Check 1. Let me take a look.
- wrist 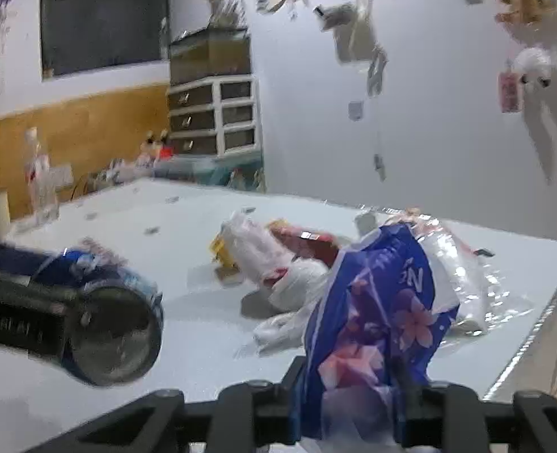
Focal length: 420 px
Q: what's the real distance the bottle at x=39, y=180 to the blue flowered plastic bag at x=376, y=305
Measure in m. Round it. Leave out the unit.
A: 1.00
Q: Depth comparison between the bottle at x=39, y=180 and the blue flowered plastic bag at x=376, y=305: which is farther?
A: bottle
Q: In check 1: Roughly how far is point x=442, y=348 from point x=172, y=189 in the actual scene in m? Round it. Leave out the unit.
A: 0.88
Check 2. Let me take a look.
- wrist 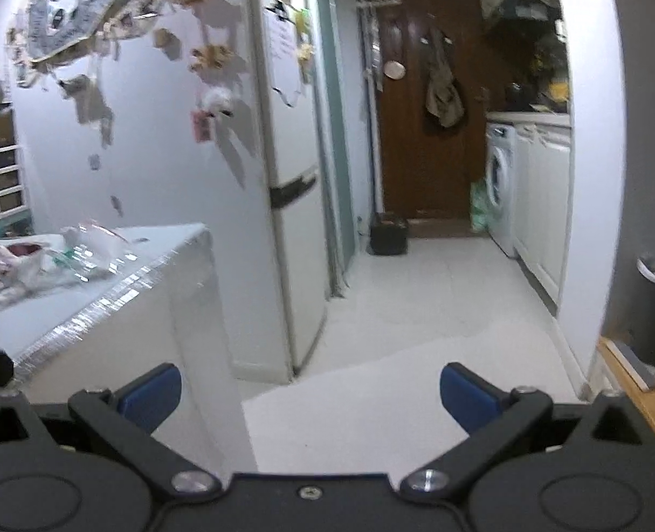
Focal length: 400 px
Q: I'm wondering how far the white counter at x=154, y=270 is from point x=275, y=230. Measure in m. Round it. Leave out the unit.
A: 0.78
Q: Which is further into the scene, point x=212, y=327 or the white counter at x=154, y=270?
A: point x=212, y=327
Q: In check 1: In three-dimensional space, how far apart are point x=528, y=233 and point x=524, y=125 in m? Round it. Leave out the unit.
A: 0.28
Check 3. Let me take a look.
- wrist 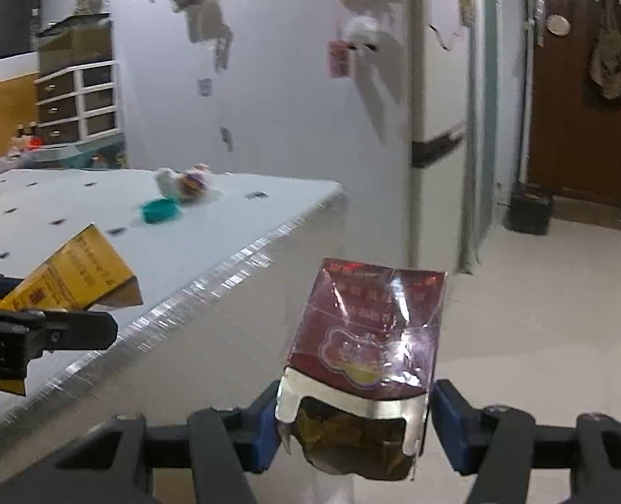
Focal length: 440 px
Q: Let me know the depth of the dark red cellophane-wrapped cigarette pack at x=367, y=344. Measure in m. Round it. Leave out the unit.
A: 0.13
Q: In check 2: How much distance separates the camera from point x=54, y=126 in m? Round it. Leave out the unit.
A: 1.25
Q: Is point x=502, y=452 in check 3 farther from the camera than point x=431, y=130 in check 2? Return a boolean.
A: false
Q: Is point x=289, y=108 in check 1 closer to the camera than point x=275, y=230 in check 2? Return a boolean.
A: false
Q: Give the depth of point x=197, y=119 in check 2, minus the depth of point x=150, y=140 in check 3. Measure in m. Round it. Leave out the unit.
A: -0.45
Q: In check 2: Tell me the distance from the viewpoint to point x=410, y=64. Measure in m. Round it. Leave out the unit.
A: 2.80
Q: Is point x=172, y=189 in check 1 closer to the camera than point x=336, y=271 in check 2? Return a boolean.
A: true
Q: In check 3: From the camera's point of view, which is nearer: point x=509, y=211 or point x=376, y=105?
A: point x=376, y=105
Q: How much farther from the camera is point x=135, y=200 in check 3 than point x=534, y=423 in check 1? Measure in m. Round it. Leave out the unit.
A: 0.57
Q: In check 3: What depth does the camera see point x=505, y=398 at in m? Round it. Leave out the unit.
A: 1.17
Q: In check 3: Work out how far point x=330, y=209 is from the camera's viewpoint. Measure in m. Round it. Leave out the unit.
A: 0.55
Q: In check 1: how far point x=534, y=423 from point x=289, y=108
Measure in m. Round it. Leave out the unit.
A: 1.49
